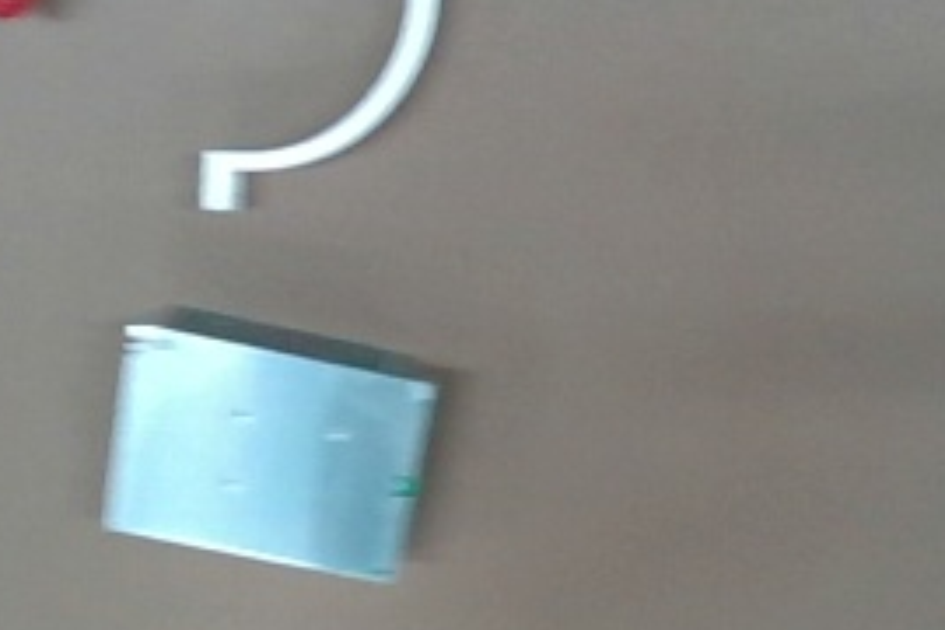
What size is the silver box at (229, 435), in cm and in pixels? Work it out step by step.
Actual size ~ 13.4 cm
Edges: (118, 414), (421, 471)
Size in the image = sqrt((421 - 118)**2 + (471 - 414)**2) = 308 px
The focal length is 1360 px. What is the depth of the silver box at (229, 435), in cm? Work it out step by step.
Depth = focal length * actual size / size in the image = 1360 * 13.4 / 308 = 59.2 cm
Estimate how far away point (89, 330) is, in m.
0.620
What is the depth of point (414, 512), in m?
0.644
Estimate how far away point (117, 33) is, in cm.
58.3
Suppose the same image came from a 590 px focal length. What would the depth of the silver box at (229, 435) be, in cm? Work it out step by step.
Depth = focal length * actual size / size in the image = 590 * 13.4 / 308 = 25.7 cm
